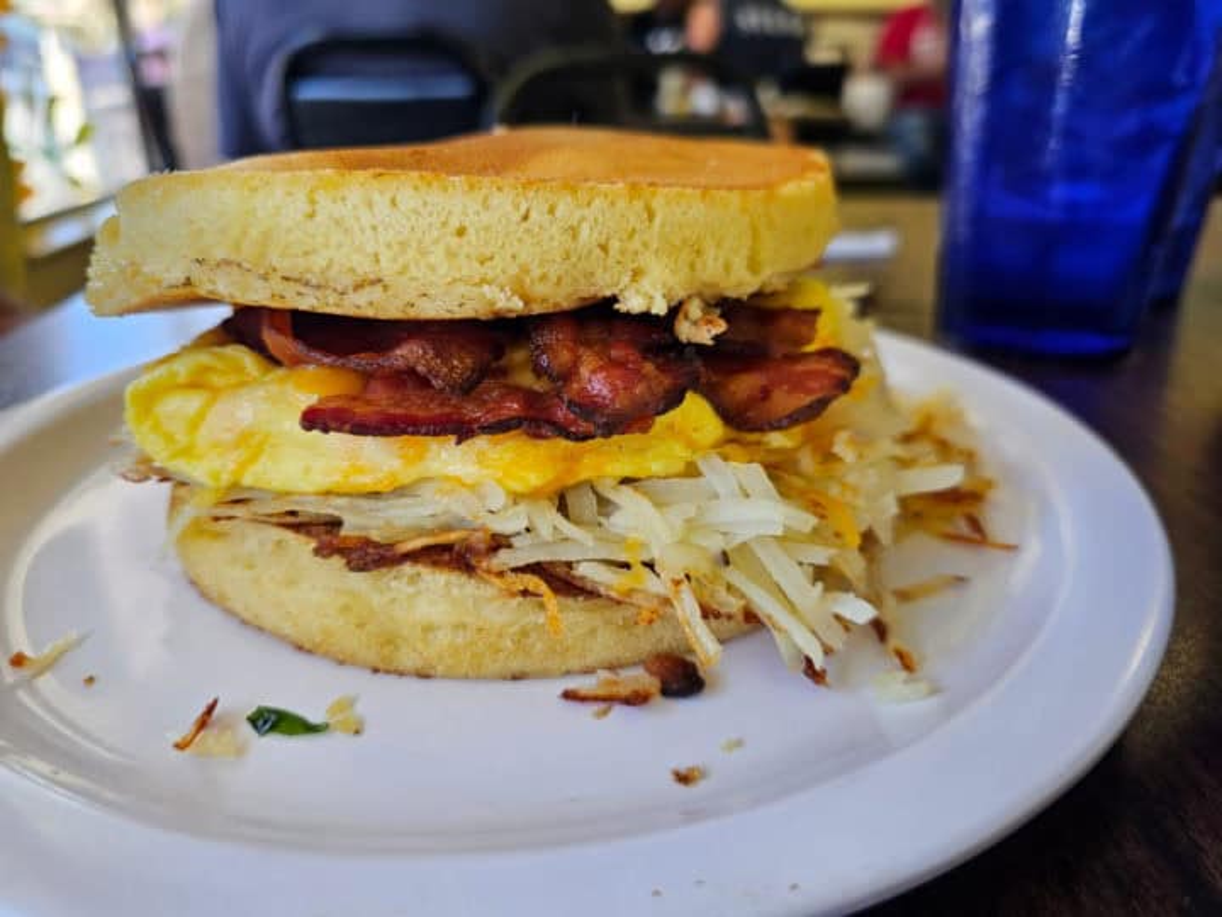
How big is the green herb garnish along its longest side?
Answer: Around 1.3 cm, longest side.
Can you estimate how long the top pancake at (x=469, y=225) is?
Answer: I'd guess 11.5 cm.
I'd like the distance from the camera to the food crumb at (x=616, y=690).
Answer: The food crumb at (x=616, y=690) sits about 21.9 cm away.
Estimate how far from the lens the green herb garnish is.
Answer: Maybe 21.1 cm.
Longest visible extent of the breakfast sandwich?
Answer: Probably 15.1 cm.
